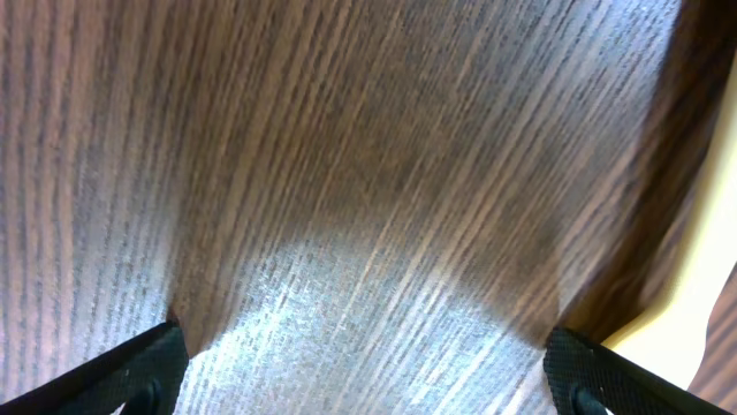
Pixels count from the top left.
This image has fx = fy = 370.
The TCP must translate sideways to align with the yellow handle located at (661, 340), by 7.6 centimetres right.
